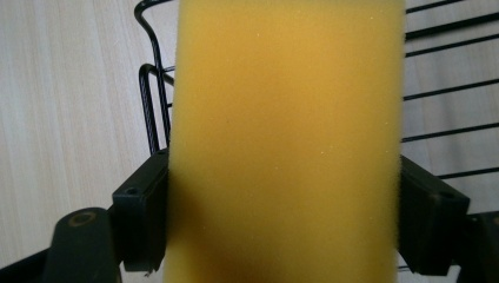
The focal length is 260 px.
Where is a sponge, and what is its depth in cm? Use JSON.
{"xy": [283, 136], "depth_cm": 6.7}
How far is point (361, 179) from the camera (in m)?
0.068
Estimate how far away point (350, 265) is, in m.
0.069
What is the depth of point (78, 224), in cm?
6.1
